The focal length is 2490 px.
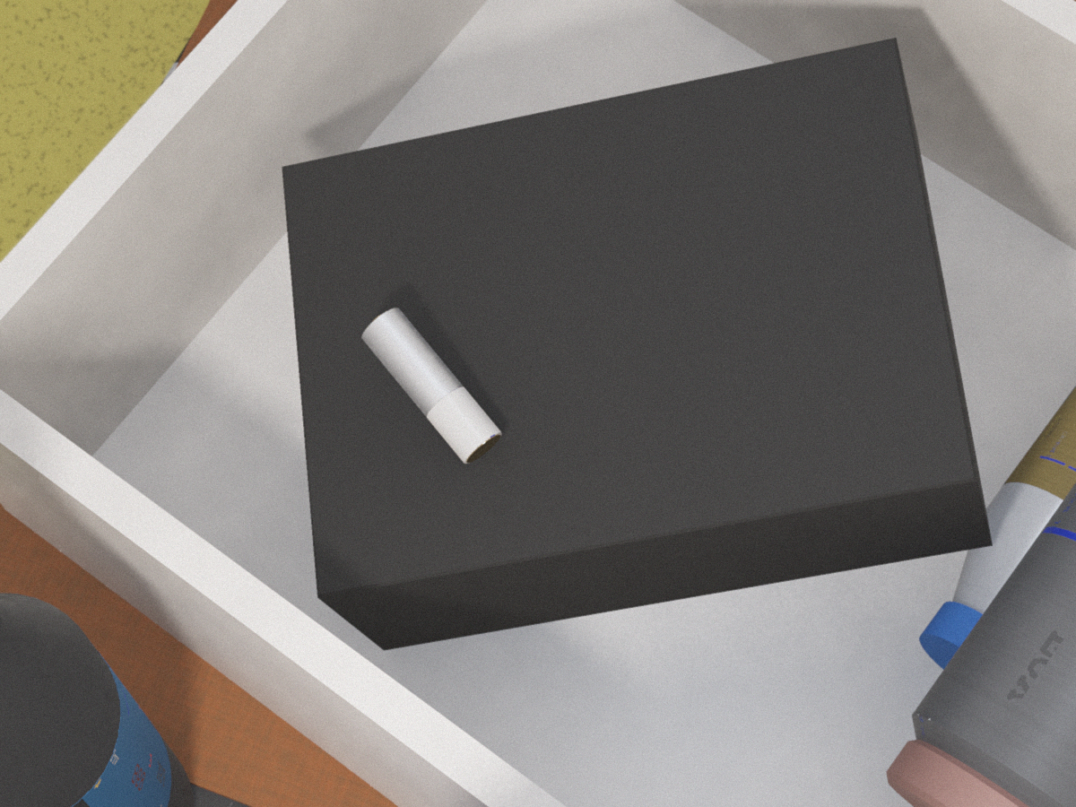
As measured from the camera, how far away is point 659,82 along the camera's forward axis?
2.889 feet

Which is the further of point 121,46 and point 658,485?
point 121,46

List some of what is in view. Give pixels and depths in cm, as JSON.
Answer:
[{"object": "battery", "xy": [431, 386], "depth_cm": 73.5}]

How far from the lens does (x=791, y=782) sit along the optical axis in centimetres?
78.4

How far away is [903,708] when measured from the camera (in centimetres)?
79.1

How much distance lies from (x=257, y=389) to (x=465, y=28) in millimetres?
155

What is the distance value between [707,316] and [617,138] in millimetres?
67

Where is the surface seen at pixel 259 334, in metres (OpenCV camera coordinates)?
(-0.095, -0.023, 0.851)

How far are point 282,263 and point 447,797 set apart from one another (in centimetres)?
23.3

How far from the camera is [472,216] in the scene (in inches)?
30.35

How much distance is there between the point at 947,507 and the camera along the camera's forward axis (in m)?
0.73

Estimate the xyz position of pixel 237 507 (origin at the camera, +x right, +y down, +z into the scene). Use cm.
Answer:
(-10.0, 3.4, 82.8)

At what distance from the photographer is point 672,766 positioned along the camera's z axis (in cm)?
78.8

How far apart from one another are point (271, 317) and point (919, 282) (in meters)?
0.24

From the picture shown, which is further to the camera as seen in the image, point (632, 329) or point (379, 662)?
point (379, 662)

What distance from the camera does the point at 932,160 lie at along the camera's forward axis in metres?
0.86

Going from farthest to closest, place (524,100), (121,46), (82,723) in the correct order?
(121,46), (524,100), (82,723)

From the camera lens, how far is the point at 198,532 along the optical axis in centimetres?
82.5
